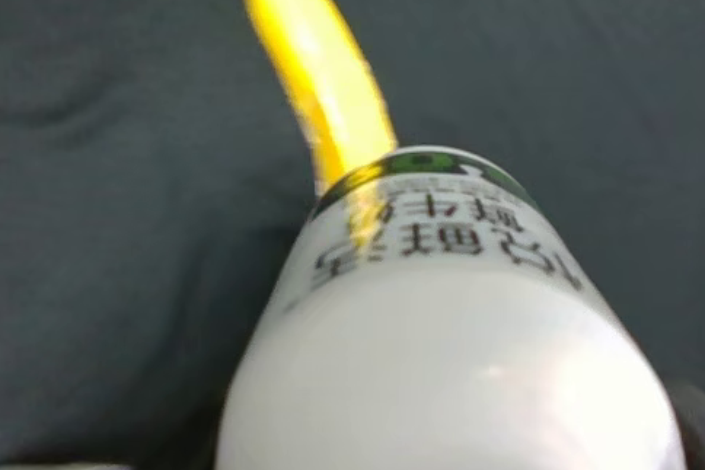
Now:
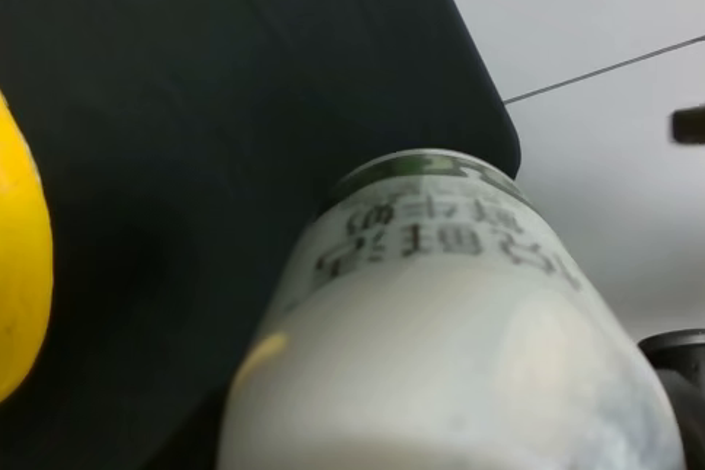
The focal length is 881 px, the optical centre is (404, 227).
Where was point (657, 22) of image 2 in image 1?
out of view
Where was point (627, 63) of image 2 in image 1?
out of view
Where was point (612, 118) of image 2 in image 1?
out of view
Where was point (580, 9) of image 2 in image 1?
out of view
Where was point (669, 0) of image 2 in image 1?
out of view
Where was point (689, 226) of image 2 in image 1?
out of view
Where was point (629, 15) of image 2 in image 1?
out of view
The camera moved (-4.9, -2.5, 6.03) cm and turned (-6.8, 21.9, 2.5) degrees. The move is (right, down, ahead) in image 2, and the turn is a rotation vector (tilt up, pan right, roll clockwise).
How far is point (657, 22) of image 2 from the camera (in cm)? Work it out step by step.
Same point in image 1: out of view, so can't triangulate
Depth by eye ≈ 56.7 cm
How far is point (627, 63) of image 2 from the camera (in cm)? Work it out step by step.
Same point in image 1: out of view, so can't triangulate
Depth by eye ≈ 59.1 cm
